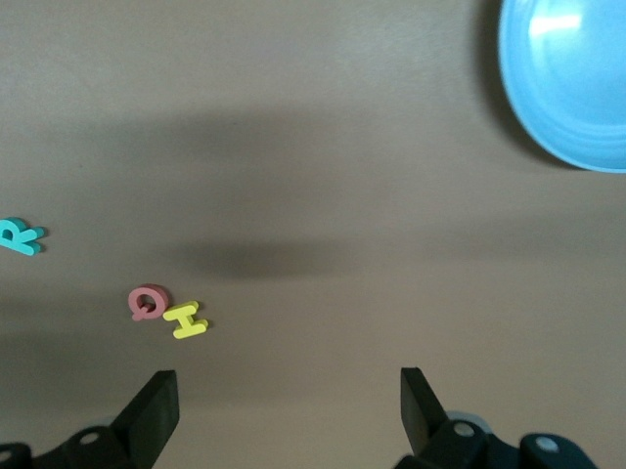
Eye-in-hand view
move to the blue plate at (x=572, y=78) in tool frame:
right: 18.8 cm, then up: 15.6 cm, then forward: 10.9 cm
